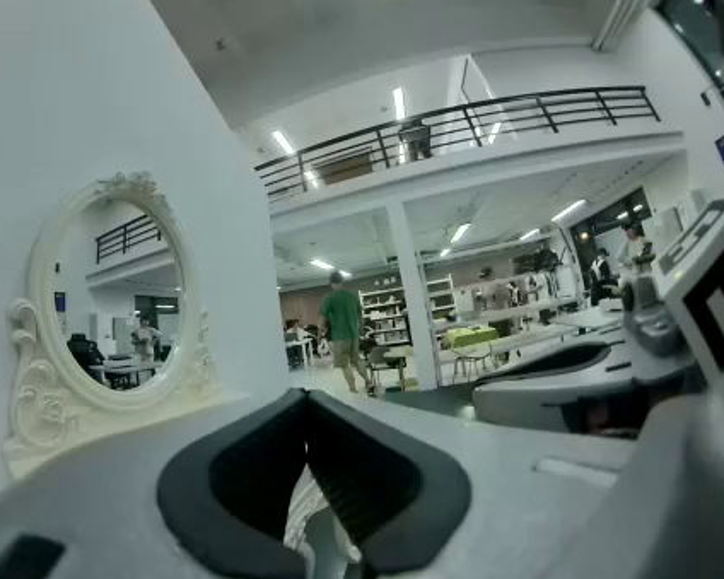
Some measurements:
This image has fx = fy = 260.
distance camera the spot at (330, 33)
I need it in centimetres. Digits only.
214.2

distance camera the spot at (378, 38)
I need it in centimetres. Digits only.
230.4

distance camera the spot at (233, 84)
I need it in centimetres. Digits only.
240.1

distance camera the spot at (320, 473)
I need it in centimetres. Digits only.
9.3

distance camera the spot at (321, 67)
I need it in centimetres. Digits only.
249.5

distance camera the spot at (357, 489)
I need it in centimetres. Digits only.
7.4

